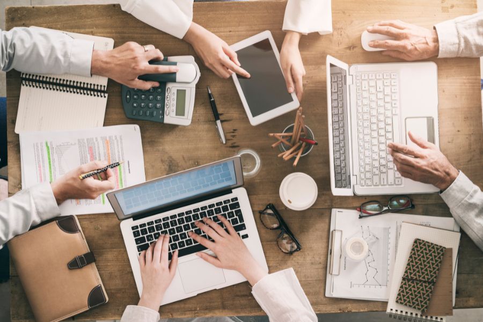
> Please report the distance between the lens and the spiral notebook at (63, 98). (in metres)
Approximately 1.216 metres
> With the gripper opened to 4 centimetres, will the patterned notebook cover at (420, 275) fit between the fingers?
No
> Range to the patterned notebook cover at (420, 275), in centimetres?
Approximately 117.4 centimetres
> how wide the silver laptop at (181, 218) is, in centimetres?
Approximately 32.6 centimetres
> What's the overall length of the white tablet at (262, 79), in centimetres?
Approximately 21.1 centimetres
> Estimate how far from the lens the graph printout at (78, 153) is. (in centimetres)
Approximately 121.0 centimetres
